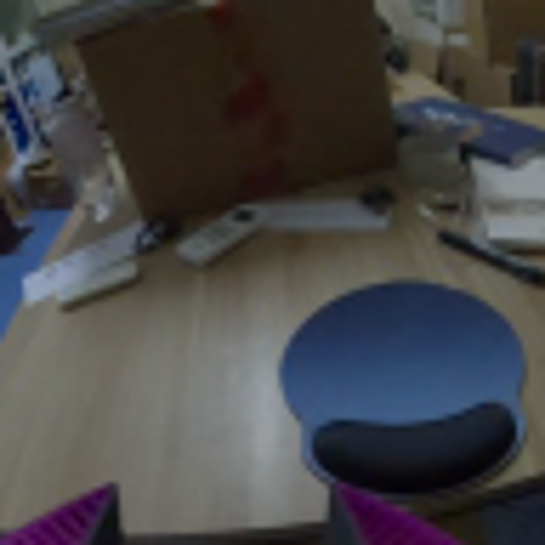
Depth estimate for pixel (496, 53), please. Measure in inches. approximately 77.5 inches
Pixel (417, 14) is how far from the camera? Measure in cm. approximately 316.9 centimetres
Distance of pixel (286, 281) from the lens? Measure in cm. approximately 57.9 centimetres
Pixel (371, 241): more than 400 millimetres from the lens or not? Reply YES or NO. YES
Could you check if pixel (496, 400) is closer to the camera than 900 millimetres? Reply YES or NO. YES
